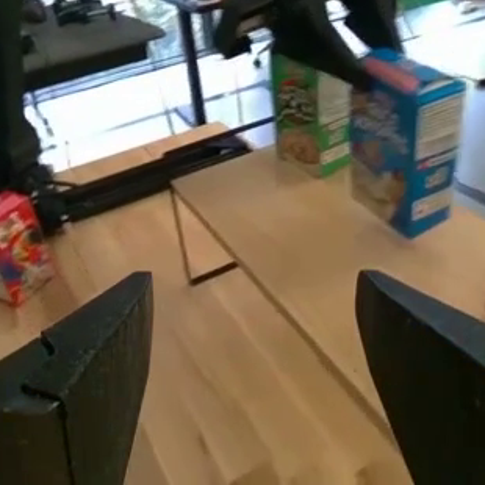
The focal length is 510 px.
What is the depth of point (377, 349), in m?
0.093
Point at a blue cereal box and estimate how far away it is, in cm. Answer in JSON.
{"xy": [407, 116], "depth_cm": 33.7}
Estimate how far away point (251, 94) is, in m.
3.315
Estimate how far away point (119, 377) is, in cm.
8.1
